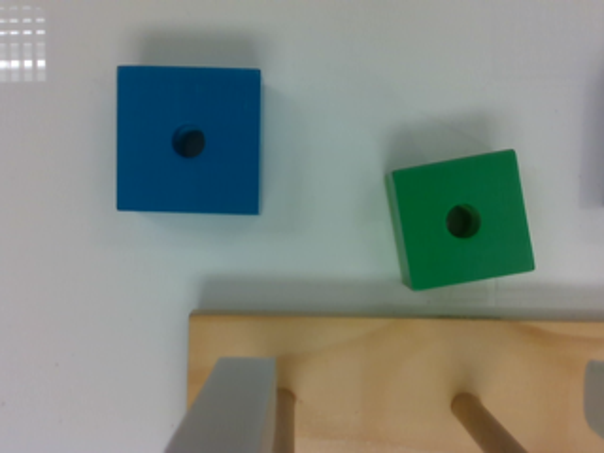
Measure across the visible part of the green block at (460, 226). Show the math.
True span ≈ 5.7 cm
Edge pixels: (449, 164), (470, 281)
Span in pixels = √((470 − 449)² + (281 − 164)²) = 119 px
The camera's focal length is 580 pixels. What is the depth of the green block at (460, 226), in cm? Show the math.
Depth = focal length × true span ÷ span in pixels = 580 × 5.7 ÷ 119 = 27.8 cm
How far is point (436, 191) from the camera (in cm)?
27.8
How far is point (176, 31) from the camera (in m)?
0.304
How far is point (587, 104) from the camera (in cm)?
30.6
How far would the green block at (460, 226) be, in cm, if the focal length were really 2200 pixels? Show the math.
Depth = focal length × true span ÷ span in pixels = 2200 × 5.7 ÷ 119 = 105.4 cm
